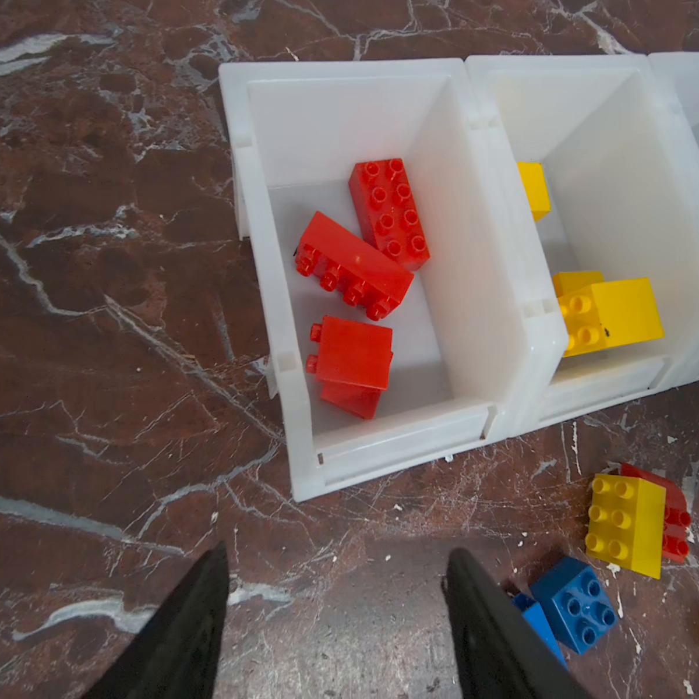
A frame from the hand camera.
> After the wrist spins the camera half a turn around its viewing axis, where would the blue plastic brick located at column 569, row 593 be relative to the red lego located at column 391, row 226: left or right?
left
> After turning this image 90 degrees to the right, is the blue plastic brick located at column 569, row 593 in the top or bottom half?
bottom
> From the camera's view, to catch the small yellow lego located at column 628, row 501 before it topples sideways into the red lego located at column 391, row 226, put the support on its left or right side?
left
